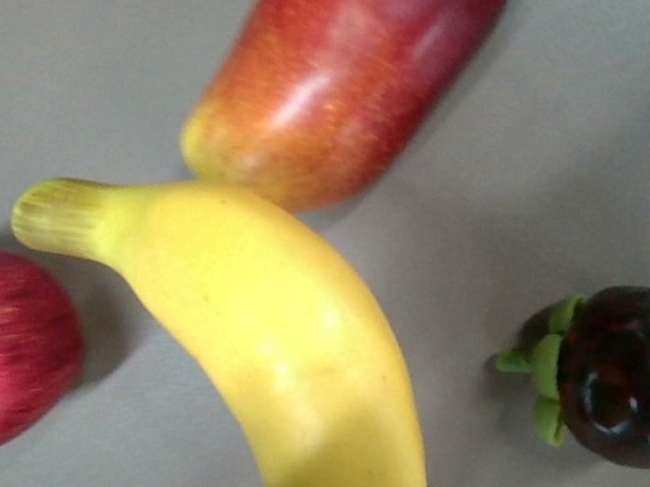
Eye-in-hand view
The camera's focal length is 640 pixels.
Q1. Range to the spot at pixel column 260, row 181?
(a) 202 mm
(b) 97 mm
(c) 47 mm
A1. (a)

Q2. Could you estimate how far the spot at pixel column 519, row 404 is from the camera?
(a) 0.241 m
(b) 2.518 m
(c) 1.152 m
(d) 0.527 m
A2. (a)

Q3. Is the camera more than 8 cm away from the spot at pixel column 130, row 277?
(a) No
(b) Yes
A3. (b)

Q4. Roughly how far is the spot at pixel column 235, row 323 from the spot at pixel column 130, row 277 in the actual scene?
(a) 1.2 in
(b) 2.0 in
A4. (a)

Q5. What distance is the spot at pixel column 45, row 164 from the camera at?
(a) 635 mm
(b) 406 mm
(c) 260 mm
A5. (c)

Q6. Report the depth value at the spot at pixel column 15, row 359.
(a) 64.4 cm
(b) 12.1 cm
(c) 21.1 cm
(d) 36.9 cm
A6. (c)

